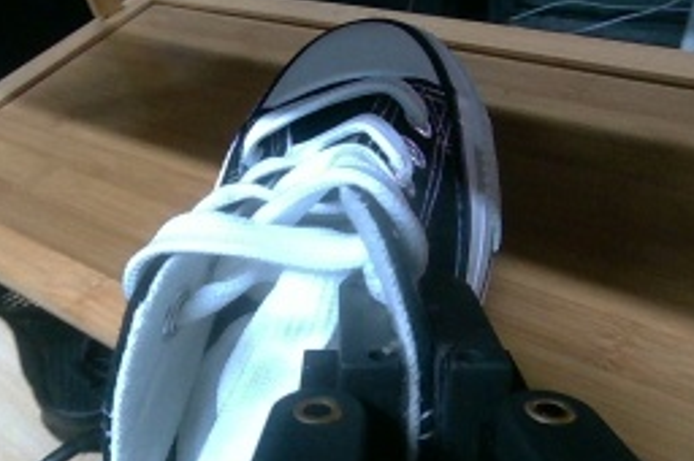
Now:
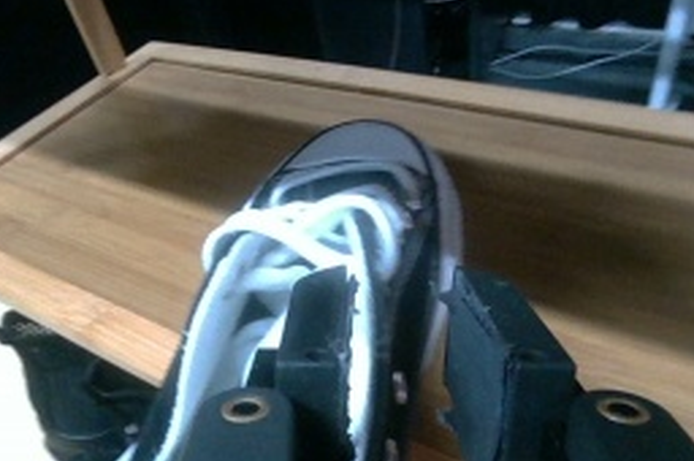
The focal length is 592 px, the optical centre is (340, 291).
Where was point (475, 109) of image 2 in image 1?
[516, 57]
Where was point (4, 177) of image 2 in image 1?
out of view
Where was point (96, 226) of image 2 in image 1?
[88, 187]
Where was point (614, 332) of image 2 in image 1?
[690, 319]
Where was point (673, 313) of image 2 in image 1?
out of view
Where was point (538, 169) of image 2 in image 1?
[592, 126]
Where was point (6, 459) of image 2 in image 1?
[3, 433]
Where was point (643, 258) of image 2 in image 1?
out of view
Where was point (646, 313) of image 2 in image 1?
out of view
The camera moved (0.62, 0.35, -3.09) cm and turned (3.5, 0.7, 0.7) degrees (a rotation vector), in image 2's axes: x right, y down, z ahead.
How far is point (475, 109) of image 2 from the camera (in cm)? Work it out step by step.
Same point in image 1: (516, 57)
Lens distortion: small
With the camera's turn undone = (516, 57) rotated by (-3.5, -0.7, -0.7) degrees = (502, 97)
Shift in x = 502 - 475 = 27 px
Pixels from centre = 502 - 340 = 162 px
Depth = (focal length * move right - pixels from centre * move ahead) / shift = (592 * 0.62 - 162 * (-3.09)) / 27 = (367.04 - (-500.58)) / 27 = 867.62 / 27 = 32.1 cm
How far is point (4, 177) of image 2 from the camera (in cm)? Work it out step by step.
Same point in image 1: out of view, so can't triangulate
Depth by eye: about 34.4 cm
